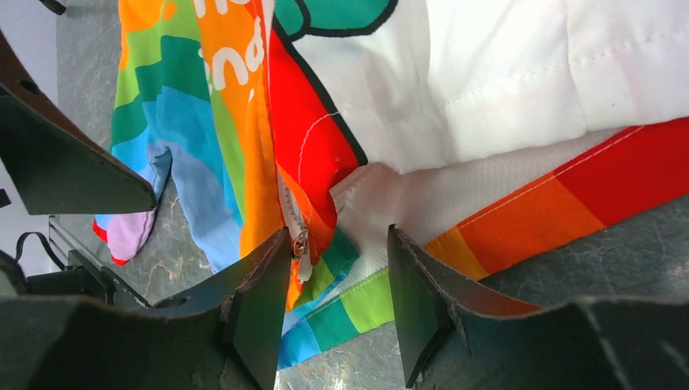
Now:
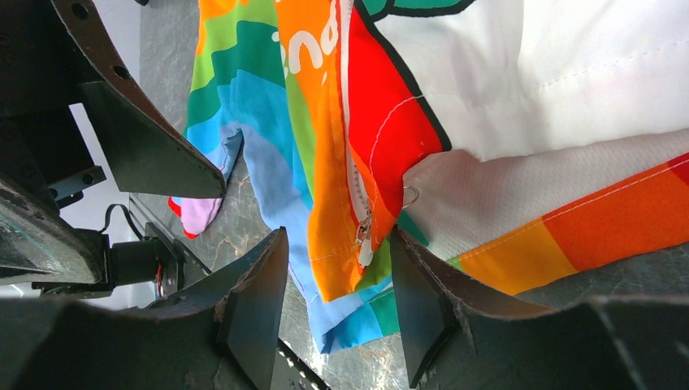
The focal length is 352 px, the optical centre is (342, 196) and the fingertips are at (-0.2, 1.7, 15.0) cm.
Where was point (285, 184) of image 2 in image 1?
[217, 203]
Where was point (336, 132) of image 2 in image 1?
[266, 148]
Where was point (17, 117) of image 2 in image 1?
out of view
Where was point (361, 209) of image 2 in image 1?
[294, 225]
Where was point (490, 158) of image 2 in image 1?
[408, 171]
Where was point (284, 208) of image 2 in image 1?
[216, 228]
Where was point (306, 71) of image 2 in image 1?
[231, 87]
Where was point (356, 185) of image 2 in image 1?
[287, 202]
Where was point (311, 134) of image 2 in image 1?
[239, 152]
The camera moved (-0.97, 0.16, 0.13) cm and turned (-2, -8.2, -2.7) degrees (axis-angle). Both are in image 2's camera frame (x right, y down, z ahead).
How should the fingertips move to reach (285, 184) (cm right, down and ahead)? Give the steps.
In image 1: (217, 203)
Lens distortion: small
Without the rotation = (217, 203) rotated by (2, 8.2, 2.7) degrees = (271, 186)
Shift in x = 271 − 285 = -14 px
Pixels from centre = 271 − 342 = -71 px
Depth = (focal length × move right − pixels from centre × move ahead) ÷ shift = (352 × (-0.97) − (-71) × 0.13) ÷ (-14) = (-341.44 − (-9.23)) ÷ (-14) = -332.21 ÷ (-14) = 23.7 cm
Right of the camera = (x − centre x) × depth ÷ focal length = (285 − 342) × 23.7 ÷ 352 = -3.8 cm
Down from the camera = (y − centre y) × depth ÷ focal length = (184 − 196) × 23.7 ÷ 352 = -0.8 cm
Offset = (right, down, depth) − fingertips = (-3.8, -0.8, 23.7) − (-0.2, 1.7, 15.0) = (-3.6, -2.5, 8.7) cm
Between the fingers? no
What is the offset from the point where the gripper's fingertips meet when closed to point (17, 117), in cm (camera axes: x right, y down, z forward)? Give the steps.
In image 1: out of view, so can't triangulate
Estimated depth ≈ 16.3 cm
Right of the camera ≈ -15.2 cm
Down from the camera ≈ -3.7 cm
Offset = (right, down, depth) − fingertips = (-15.2, -3.7, 16.3) − (-0.2, 1.7, 15.0) = (-15.0, -5.4, 1.3) cm
Between the fingers? no
